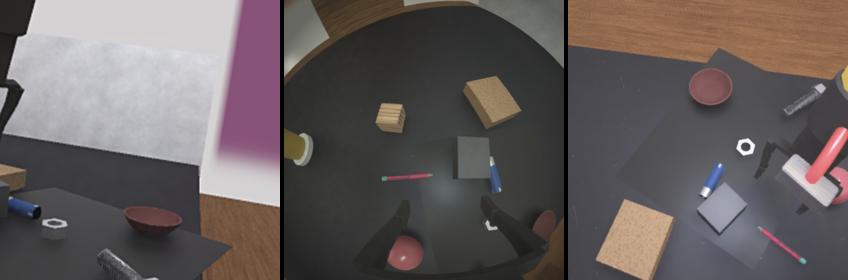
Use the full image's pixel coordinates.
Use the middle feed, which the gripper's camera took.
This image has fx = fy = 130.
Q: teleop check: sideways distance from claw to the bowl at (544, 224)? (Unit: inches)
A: 10.6 inches to the right to line up with the bowl at (544, 224).
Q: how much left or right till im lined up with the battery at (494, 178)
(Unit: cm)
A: Around 10.1 centimeters to the right.
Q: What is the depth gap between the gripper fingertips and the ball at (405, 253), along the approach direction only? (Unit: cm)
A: 1.7 centimeters from the fingertips.
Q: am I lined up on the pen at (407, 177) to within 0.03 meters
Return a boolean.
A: False
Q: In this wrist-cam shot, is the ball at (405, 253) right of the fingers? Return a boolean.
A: False
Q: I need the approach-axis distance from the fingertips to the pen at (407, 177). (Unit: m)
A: 0.111 meters ahead.
